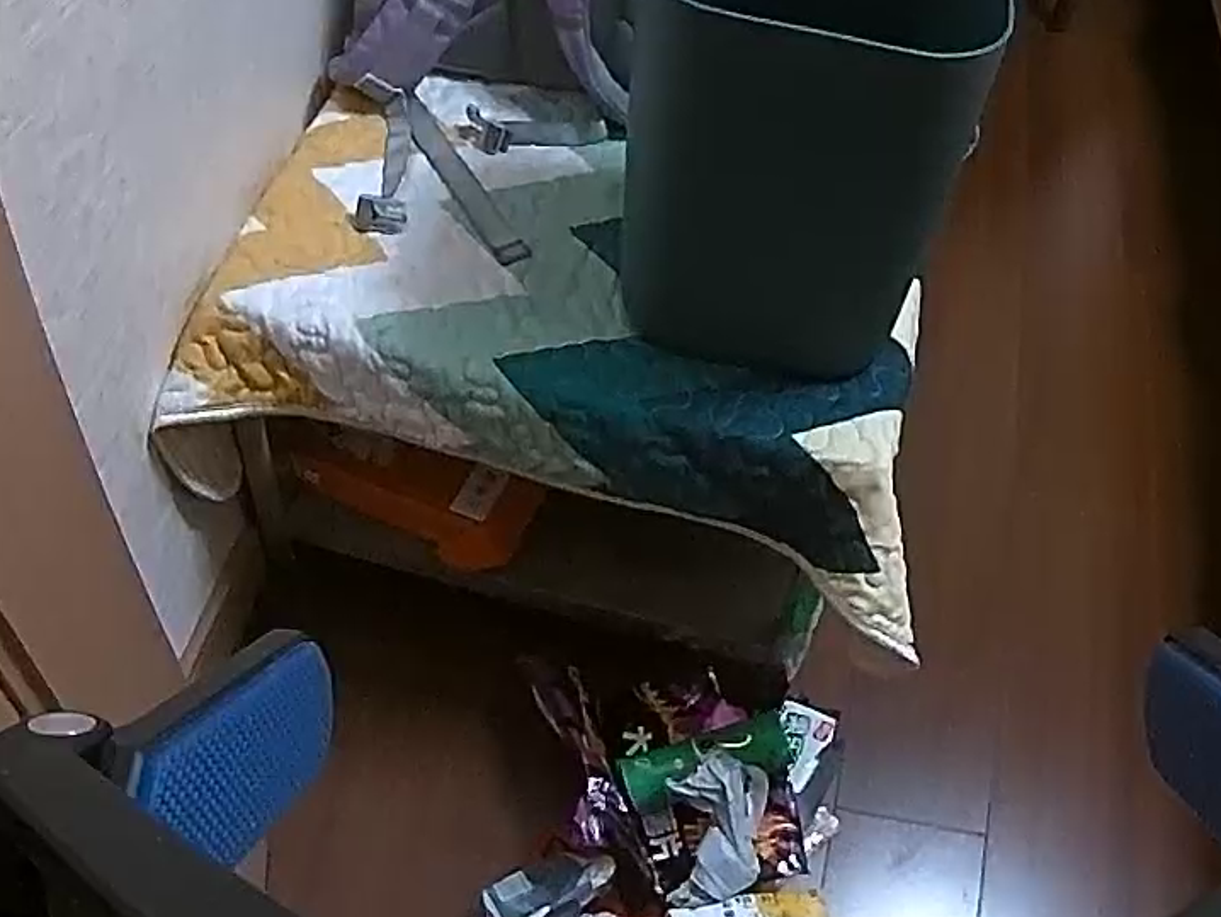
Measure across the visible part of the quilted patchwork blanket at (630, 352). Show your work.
Actual size ≈ 49.0 cm
Endpoints: (225, 259), (901, 414)
Apparent size = √((901 − 225)² + (414 − 259)²) = 694 px
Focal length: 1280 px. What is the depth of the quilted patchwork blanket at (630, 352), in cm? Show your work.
Distance = focal length × actual size / apparent size = 1280 × 49.0 / 694 = 90.4 cm
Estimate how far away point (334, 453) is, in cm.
102.8
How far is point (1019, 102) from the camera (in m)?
1.779
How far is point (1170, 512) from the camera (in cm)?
132.8
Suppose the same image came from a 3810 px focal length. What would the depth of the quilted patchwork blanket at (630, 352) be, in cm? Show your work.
Distance = focal length × actual size / apparent size = 3810 × 49.0 / 694 = 269.0 cm
